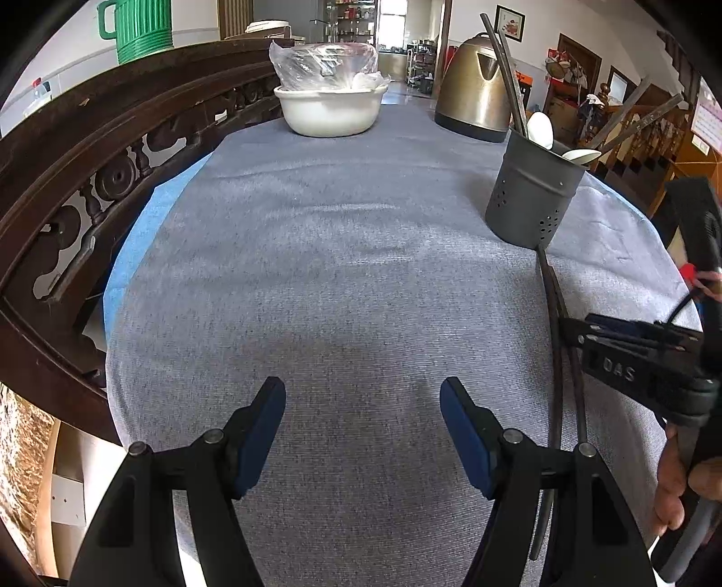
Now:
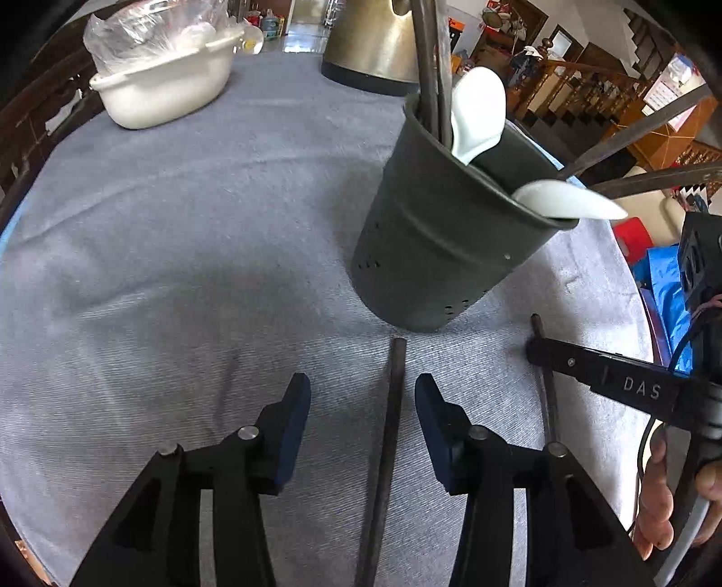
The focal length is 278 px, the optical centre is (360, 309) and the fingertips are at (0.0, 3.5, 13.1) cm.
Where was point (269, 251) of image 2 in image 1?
[436, 203]
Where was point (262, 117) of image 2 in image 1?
[407, 144]
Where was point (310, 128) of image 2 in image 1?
[442, 154]
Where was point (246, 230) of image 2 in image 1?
[420, 193]
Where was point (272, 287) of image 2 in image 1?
[442, 217]
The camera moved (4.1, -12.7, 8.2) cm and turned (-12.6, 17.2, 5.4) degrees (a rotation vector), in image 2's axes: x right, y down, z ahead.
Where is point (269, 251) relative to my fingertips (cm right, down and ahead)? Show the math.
In image 1: (436, 203)
Lens distortion: too large to triangulate
Estimated depth ≈ 14.8 cm
Right of the camera ≈ -5.1 cm
Down from the camera ≈ -3.3 cm
From the fingertips = (right, down, depth) - fingertips = (-5.1, -3.3, 14.8) - (0.0, 3.5, 13.1) = (-5.1, -6.8, 1.7) cm
If I closed now, would that point be between the fingertips? no
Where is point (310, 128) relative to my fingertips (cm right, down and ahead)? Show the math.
In image 1: (442, 154)
Lens distortion: too large to triangulate
Estimated depth ≈ 21.2 cm
Right of the camera ≈ -4.5 cm
Down from the camera ≈ -16.6 cm
From the fingertips = (right, down, depth) - fingertips = (-4.5, -16.6, 21.2) - (0.0, 3.5, 13.1) = (-4.5, -20.1, 8.1) cm
If I closed now, would that point be between the fingertips? no
